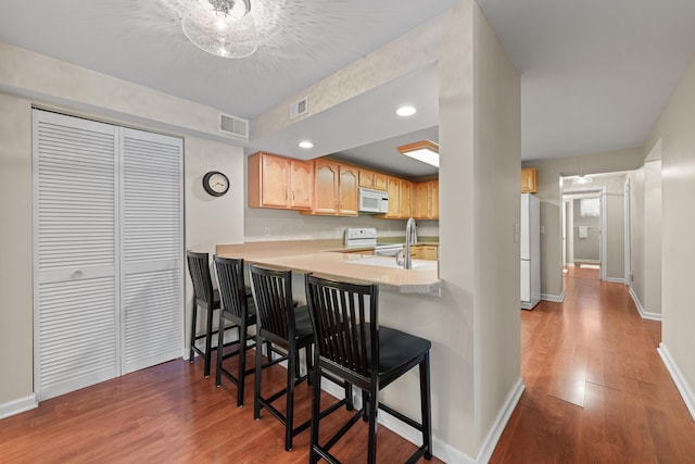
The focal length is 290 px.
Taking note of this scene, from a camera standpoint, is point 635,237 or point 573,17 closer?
point 573,17

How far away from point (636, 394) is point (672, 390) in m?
0.32

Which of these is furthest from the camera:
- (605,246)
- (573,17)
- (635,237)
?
(605,246)

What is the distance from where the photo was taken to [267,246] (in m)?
3.65

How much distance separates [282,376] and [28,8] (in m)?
2.77

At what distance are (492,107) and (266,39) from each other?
1376mm

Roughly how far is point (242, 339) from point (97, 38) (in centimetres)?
210

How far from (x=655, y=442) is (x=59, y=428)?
3.54 metres

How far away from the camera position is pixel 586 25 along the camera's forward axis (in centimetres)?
158

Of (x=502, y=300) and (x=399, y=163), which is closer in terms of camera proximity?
(x=502, y=300)

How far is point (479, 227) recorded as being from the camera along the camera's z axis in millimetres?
1479

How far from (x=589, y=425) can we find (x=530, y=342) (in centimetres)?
136

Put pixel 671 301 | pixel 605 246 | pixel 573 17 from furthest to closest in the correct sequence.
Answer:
1. pixel 605 246
2. pixel 671 301
3. pixel 573 17

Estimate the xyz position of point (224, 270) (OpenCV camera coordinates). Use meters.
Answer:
(-0.92, 0.28, 2.18)

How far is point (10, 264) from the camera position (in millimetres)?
1947

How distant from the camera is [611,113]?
2852 mm

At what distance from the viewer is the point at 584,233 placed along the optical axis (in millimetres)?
8703

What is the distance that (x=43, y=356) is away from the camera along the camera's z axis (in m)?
2.10

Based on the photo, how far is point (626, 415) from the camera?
189cm

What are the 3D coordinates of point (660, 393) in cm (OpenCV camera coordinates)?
(228, 118, 212)

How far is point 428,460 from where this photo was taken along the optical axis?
1538 millimetres

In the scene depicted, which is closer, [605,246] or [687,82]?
[687,82]

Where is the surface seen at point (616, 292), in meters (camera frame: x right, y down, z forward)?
(4.88, 1.10, 5.31)
